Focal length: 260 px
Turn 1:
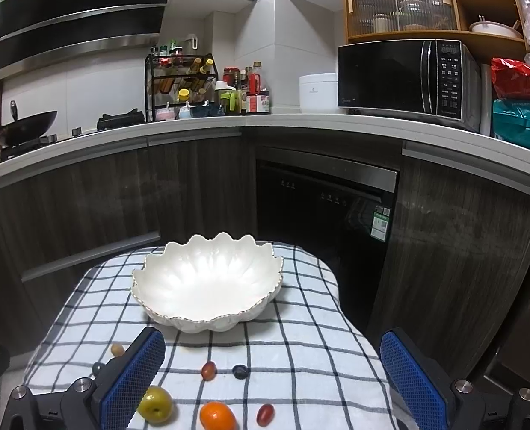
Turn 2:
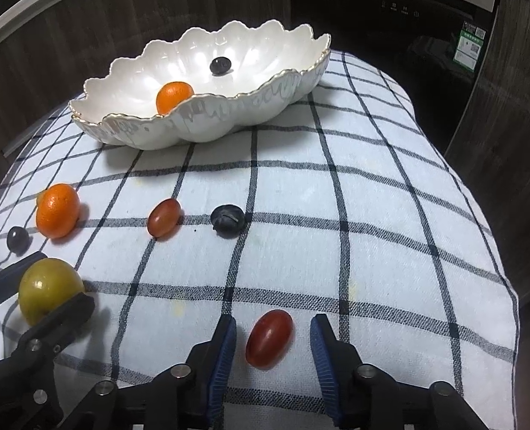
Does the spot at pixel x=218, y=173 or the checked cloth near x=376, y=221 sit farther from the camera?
The spot at pixel x=218, y=173
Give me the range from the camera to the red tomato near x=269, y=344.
110 millimetres
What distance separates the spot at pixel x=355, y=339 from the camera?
115 millimetres
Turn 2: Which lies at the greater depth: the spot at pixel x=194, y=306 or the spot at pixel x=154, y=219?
The spot at pixel x=154, y=219
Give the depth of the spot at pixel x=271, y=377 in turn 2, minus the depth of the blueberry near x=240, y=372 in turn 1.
-200 millimetres
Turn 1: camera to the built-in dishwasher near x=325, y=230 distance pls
775 millimetres
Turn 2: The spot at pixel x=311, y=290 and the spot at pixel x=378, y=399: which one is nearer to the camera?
The spot at pixel x=378, y=399
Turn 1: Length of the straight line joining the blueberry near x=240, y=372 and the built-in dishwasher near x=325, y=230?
540 millimetres
